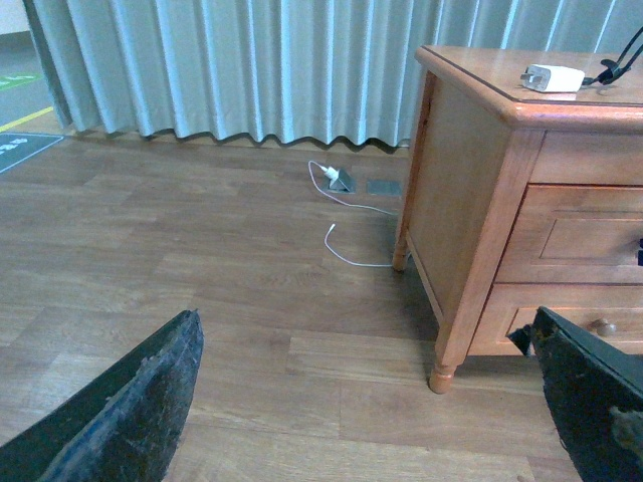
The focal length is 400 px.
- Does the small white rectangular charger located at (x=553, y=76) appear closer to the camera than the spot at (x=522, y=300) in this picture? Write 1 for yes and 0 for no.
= 1
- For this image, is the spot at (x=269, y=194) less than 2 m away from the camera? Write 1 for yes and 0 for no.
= 1
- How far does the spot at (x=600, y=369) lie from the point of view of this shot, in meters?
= 0.076
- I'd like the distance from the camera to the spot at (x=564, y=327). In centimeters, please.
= 8.9
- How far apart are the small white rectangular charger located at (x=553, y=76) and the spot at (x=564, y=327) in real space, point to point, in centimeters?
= 43.3
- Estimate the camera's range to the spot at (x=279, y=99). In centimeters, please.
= 160.8
